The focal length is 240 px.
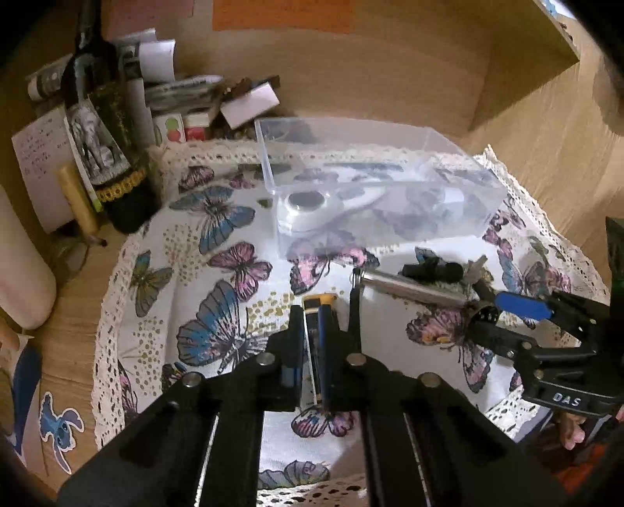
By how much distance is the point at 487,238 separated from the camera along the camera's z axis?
251 millimetres

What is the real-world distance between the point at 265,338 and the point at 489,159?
51.1cm

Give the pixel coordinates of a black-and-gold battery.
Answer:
[314, 343]

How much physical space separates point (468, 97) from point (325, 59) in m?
0.317

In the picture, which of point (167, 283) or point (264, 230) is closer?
point (167, 283)

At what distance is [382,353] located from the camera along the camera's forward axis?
0.496 ft

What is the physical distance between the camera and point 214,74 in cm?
26.2

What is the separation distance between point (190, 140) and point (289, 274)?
0.200 meters

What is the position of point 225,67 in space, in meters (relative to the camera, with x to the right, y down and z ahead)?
(-0.129, -0.272, 0.258)

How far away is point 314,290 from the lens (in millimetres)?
182

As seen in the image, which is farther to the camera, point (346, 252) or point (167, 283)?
point (346, 252)

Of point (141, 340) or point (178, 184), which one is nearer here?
point (141, 340)

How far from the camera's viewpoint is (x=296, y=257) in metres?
0.200

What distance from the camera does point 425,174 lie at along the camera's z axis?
1.080ft

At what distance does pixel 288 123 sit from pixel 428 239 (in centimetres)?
20.6

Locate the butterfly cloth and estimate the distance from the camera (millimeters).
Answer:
[203, 273], 181 millimeters

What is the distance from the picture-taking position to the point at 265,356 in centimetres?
8.1

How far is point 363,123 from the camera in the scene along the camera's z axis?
27.2cm

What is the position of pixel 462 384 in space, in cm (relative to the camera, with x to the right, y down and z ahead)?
(11.2, 9.9, 13.3)
